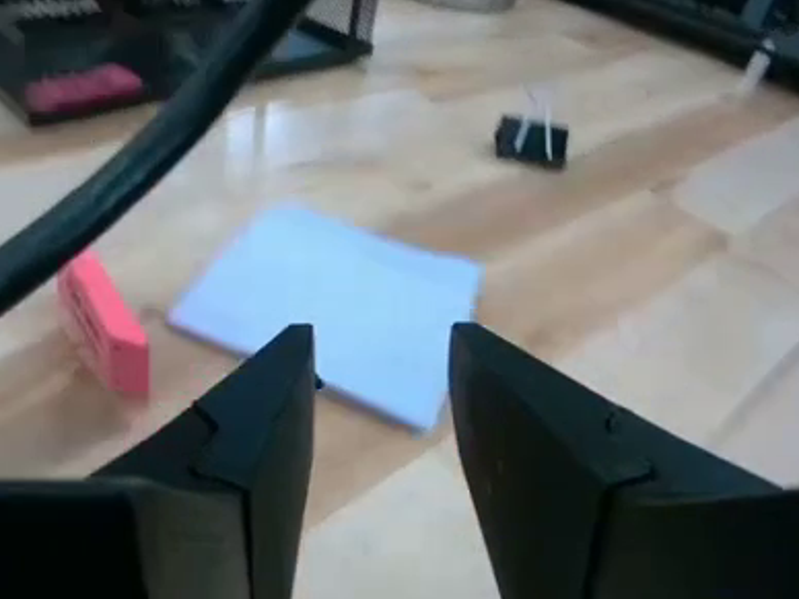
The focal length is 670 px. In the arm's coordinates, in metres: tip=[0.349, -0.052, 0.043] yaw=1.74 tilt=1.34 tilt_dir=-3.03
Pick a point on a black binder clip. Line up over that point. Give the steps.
Black binder clip: at (530, 141)
Going straight down, the gripper lands at: (314, 550)
Gap right in the image ≈ 0.098 m
Gap up in the image ≈ 0.210 m
Image right, in the arm's axes = (cos(yaw), sin(yaw)) = (cos(1.74), sin(1.74)) = (-0.168, 0.986)
Image up, in the arm's axes = (-sin(yaw), cos(yaw)) = (-0.986, -0.168)
Move = gap right * image right + gap up * image up = 0.098 * (-0.168, 0.986) + 0.210 * (-0.986, -0.168) = (-0.224, 0.061) m
Goal = tip + move = (0.349, -0.052) + (-0.224, 0.061) = (0.125, 0.009) m
Length of the move = sqrt((-0.224)^2 + 0.061^2) = 0.232 m
Lined up already (within 0.02 m)? 0.232 >= 0.02, so no
